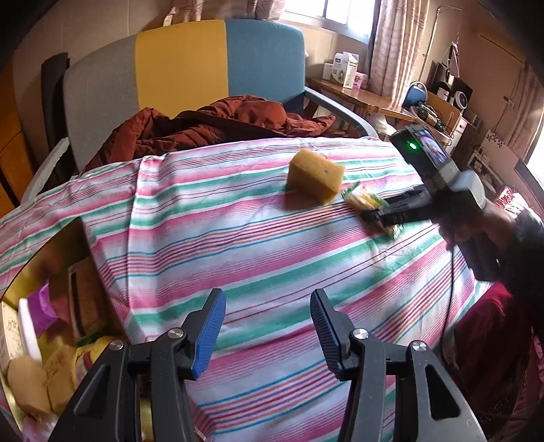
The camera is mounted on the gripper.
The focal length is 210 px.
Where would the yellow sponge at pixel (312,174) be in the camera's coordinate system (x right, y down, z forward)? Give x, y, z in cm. (6.2, -8.7, 27.5)
